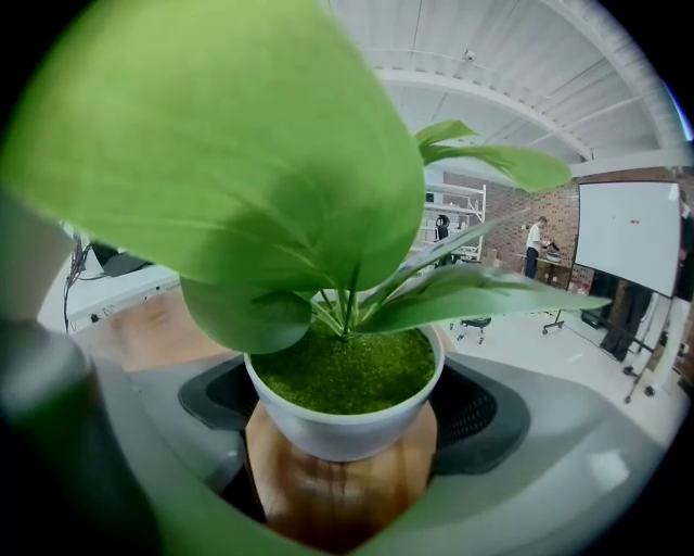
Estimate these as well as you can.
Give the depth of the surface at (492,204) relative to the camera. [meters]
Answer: 3.41
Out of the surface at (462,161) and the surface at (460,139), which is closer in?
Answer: surface at (460,139)
